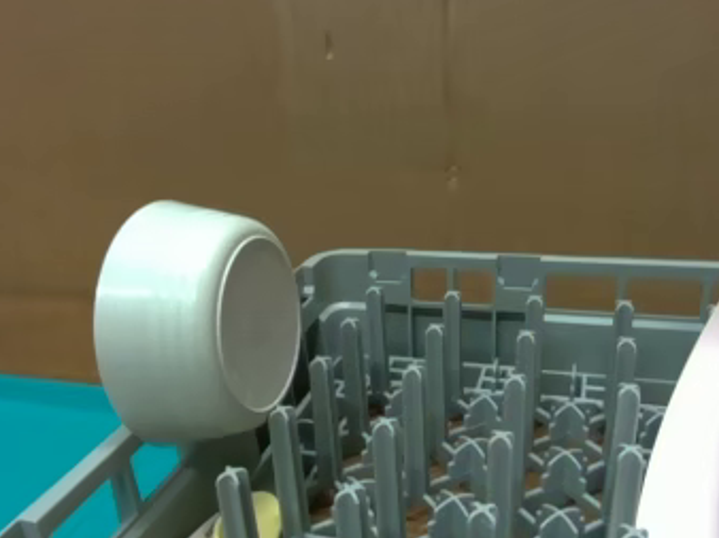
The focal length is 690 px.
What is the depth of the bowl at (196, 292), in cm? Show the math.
Real span ≈ 10.3 cm
Edges: (196, 207), (196, 439)
Apparent span = 439 - 207 = 232 px
Distance from the camera = focal length · real span / apparent span = 690 · 10.3 / 232 = 30.6 cm
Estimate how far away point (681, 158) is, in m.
0.526
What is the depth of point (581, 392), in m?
0.478
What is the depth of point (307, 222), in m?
0.655
